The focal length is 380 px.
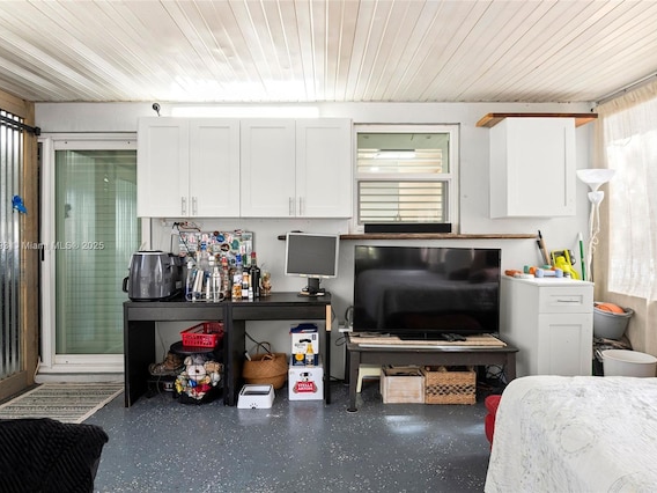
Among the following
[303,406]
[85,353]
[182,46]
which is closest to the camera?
[182,46]

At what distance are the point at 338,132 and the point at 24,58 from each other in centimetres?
217

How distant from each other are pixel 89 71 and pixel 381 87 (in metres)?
2.14

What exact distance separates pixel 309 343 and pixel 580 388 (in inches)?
73.1

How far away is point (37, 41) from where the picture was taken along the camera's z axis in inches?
89.9

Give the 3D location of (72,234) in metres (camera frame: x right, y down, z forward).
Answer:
(-2.28, -0.11, 3.39)

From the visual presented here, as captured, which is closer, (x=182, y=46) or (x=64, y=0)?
(x=64, y=0)

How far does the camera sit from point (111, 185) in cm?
340

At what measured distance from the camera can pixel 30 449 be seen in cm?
90

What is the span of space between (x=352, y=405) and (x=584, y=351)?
175cm

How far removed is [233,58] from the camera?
2522 millimetres

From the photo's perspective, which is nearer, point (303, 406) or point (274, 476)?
point (274, 476)

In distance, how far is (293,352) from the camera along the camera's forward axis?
299 cm

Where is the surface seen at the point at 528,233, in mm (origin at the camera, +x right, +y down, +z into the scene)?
(1779, -118, 3421)

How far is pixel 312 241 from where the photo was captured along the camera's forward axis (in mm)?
3101

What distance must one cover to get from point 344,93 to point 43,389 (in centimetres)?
350

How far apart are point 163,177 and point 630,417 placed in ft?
10.3

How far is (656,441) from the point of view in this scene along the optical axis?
1.19m

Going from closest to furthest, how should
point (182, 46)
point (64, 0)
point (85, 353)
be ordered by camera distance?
point (64, 0), point (182, 46), point (85, 353)

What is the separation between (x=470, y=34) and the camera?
222cm

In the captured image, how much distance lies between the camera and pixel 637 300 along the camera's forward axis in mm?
2972

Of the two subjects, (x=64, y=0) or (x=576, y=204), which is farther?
(x=576, y=204)

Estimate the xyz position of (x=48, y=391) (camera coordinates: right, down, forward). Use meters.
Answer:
(-2.30, 1.19, 3.12)
